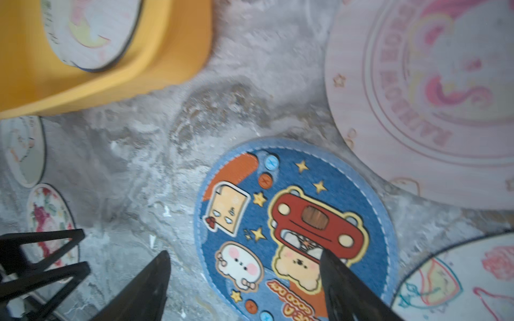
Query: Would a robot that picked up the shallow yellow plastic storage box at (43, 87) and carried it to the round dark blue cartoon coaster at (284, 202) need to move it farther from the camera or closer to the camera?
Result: closer
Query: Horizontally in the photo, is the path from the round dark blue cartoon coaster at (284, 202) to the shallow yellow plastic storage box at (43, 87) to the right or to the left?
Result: left
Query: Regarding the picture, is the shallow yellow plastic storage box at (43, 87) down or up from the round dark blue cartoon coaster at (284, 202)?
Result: up
